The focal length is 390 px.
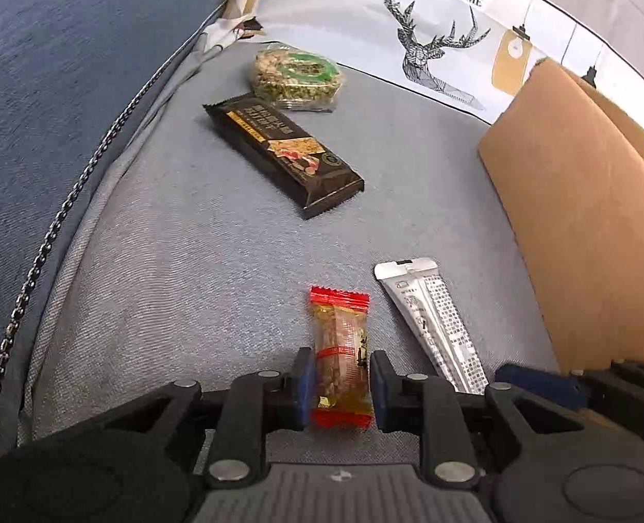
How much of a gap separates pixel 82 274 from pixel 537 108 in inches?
14.25

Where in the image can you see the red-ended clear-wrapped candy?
[342,355]

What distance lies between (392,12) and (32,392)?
1.820 feet

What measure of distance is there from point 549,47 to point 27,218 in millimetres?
703

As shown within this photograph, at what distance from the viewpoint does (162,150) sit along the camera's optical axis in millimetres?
222

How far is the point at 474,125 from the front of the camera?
16.14 inches

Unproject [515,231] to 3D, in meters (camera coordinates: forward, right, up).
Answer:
(0.299, 0.166, 0.027)

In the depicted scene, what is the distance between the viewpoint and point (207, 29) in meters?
0.321

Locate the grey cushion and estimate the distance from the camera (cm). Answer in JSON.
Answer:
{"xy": [174, 257], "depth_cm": 18.0}

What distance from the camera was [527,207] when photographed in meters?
0.288

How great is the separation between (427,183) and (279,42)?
24.1cm

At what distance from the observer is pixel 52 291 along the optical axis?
13.6 cm

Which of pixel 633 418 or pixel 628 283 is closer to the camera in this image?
pixel 633 418

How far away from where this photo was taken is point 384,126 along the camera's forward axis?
333 millimetres

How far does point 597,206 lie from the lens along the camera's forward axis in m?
0.213

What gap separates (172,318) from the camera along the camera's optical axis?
0.160 meters

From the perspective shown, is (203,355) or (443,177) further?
(443,177)

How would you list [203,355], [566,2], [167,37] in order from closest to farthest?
[203,355], [167,37], [566,2]

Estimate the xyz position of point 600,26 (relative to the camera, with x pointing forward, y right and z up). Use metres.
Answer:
(0.448, 0.490, 0.428)
